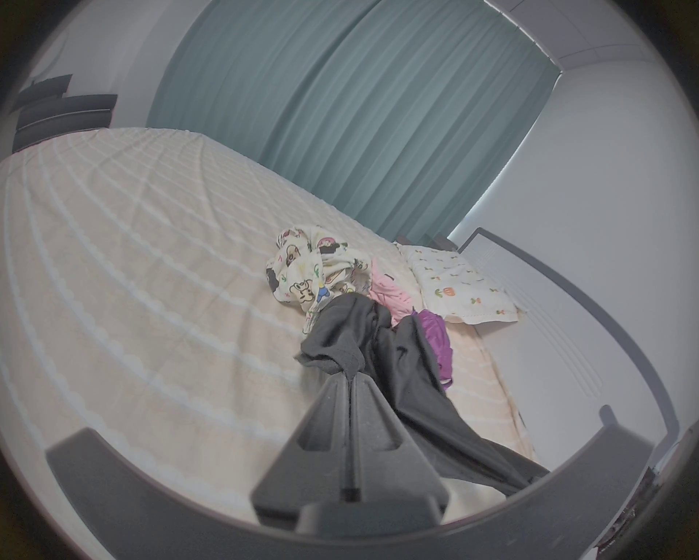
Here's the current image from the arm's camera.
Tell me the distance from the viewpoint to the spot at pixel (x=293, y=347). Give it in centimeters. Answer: 26.3
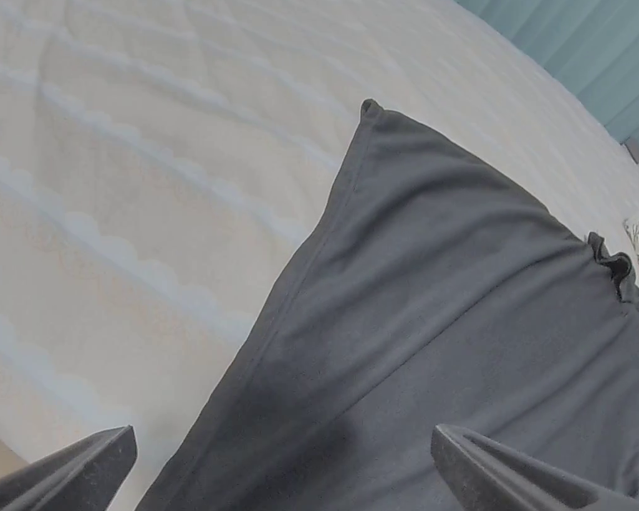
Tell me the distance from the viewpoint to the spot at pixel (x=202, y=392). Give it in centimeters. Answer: 15.1
